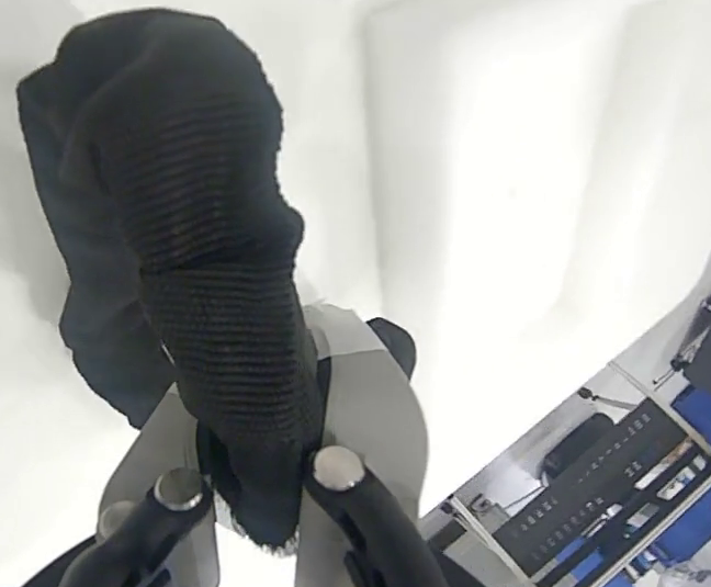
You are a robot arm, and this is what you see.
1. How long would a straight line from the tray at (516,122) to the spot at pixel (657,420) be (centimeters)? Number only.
314
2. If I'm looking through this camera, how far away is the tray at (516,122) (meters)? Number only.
0.27
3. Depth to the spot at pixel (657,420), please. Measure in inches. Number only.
116
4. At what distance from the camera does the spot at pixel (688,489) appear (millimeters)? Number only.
2821
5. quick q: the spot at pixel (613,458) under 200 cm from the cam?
no
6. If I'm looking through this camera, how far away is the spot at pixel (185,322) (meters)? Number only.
0.08
